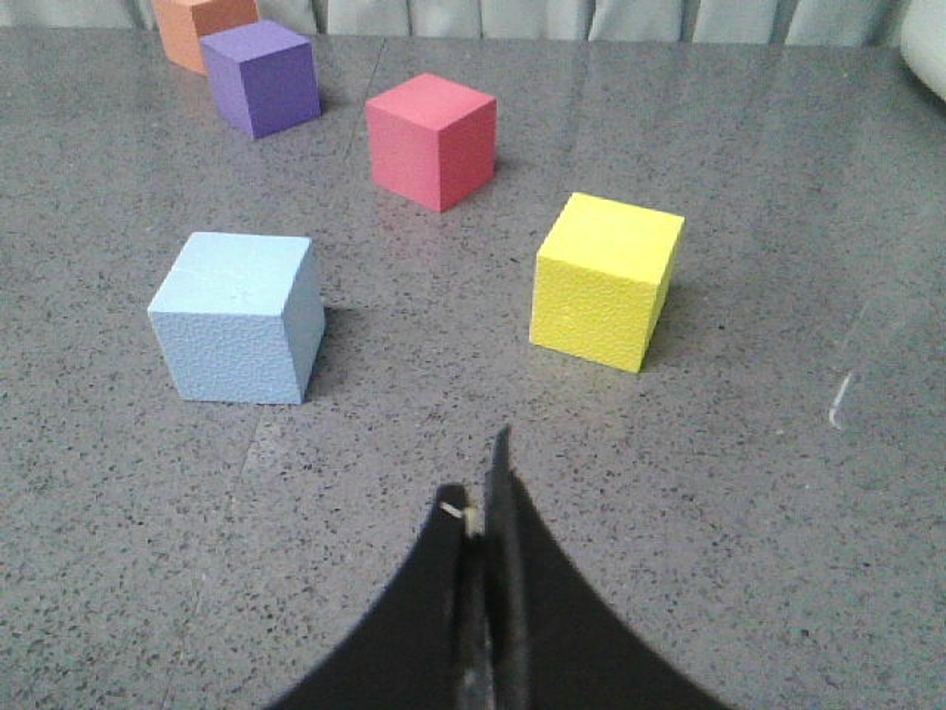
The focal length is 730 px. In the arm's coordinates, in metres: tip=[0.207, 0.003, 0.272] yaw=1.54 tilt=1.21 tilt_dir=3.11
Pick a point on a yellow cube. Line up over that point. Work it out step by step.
Yellow cube: at (606, 255)
Going straight down, the gripper lands: below the picture
Error right in the picture ≈ 0.059 m
Error up in the picture ≈ 0.222 m
Picture right, in the arm's axes = (cos(yaw), sin(yaw)) = (cos(1.54), sin(1.54)) = (0.031, 1.000)
Picture up, in the arm's axes = (-sin(yaw), cos(yaw)) = (-1.000, 0.031)
Move = error right × picture right + error up × picture up = 0.059 × (0.031, 1.000) + 0.222 × (-1.000, 0.031) = (-0.220, 0.066) m
New position = tip + move = (0.207, 0.003) + (-0.220, 0.066) = (-0.013, 0.069) m
Distance to move = √((-0.220)² + 0.066²) = 0.230 m
Already lined up (within 0.02 m)? 0.230 ≥ 0.02, so no
